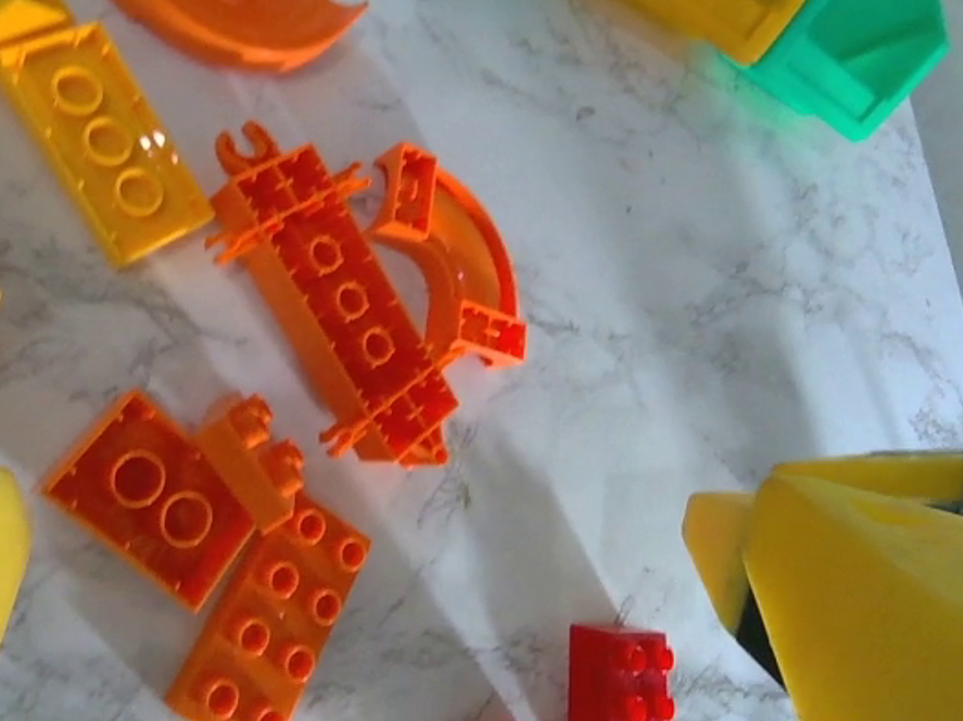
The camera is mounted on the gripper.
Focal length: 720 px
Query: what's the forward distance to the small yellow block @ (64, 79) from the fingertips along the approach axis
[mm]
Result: 128 mm
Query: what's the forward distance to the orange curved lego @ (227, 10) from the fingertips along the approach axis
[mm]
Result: 170 mm
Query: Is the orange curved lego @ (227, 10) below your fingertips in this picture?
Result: No
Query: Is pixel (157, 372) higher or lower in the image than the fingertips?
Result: Higher
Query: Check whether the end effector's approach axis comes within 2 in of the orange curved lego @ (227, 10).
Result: No
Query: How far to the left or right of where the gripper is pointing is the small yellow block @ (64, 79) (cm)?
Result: Left by 8.9 cm
